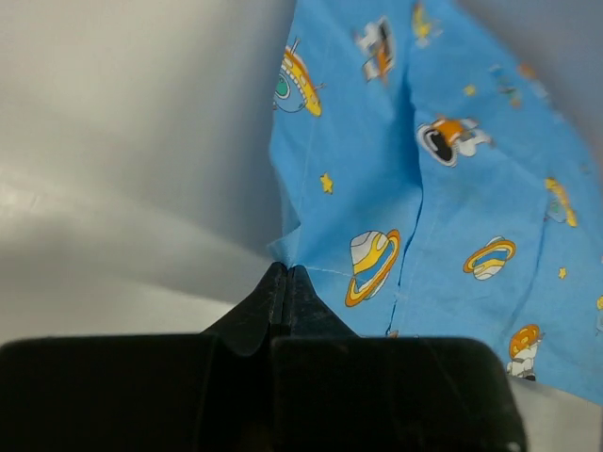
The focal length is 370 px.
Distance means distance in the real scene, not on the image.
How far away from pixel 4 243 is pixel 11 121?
59 millimetres

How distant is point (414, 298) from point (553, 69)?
348mm

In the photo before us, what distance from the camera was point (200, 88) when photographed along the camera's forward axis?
233 millimetres

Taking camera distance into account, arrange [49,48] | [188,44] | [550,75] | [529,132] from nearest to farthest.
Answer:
[49,48], [188,44], [529,132], [550,75]

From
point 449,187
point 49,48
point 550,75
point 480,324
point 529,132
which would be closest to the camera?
point 49,48

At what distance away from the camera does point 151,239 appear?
0.212m

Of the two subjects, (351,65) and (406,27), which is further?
(406,27)

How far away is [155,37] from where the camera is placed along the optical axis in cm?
21.9

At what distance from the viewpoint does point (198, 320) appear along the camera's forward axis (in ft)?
0.740

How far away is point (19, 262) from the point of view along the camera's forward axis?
0.578 ft

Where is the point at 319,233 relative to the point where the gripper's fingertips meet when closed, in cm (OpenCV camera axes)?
(1.4, -1.5, 4.0)

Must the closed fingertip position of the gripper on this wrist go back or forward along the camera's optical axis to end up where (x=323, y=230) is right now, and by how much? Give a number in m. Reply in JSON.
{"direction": "forward", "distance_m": 0.041}

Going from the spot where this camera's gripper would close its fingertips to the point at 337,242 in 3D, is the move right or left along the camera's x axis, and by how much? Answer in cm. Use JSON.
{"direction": "right", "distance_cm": 2.4}

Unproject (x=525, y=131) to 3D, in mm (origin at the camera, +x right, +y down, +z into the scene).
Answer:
(194, -88, 320)

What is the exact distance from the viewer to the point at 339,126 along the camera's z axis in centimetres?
20.3

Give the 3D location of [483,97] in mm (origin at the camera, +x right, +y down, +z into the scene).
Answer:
(140, -105, 286)

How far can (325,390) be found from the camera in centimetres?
3.1

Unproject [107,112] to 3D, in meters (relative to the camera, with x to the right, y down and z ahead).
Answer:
(-0.108, -0.066, 0.202)

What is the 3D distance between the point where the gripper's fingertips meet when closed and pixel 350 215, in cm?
6.8

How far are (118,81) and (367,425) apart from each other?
9.06 inches

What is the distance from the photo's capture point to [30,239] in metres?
0.179

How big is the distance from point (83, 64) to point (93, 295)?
0.124 m

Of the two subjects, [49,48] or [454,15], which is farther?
[454,15]

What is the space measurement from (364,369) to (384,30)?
24.5cm

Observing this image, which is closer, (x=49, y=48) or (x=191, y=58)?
(x=49, y=48)

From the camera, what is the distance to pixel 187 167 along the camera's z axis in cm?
22.6

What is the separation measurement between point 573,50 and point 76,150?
492 millimetres
